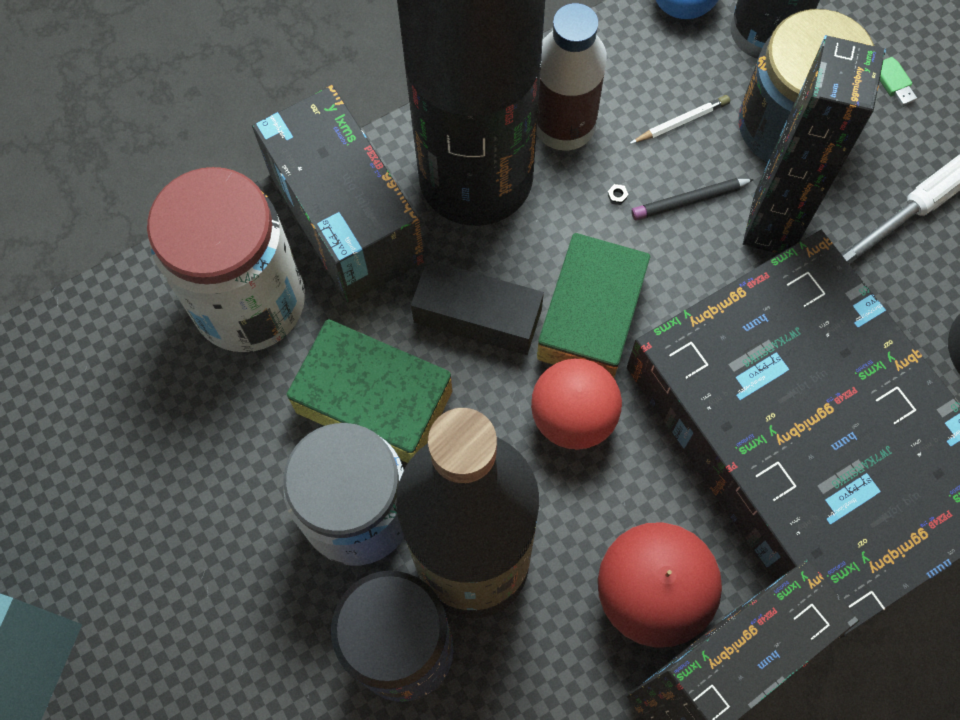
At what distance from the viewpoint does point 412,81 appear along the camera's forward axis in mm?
736

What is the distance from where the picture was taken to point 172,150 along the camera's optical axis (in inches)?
65.09

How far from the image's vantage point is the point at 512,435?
823 millimetres

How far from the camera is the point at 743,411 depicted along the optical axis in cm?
76.5

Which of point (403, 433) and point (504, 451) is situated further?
point (403, 433)

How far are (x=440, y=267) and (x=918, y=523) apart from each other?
1.186 ft

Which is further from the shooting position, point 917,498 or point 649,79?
point 649,79

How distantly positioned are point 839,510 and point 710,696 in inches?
8.42

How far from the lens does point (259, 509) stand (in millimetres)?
807

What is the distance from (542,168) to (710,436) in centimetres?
26.0

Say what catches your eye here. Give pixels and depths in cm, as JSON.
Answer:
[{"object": "plug", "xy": [896, 82], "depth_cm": 90.8}, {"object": "box", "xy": [814, 142], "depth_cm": 72.4}]

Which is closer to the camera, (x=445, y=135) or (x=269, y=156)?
(x=445, y=135)

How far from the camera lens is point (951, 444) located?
75.6cm

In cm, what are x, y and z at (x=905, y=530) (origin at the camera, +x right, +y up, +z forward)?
(26.9, -10.8, 73.8)

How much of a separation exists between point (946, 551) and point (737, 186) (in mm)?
307

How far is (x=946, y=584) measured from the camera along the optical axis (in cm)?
143.6

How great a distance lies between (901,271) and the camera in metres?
0.86

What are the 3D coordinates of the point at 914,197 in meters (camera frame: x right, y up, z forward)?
(0.322, 0.120, 0.864)
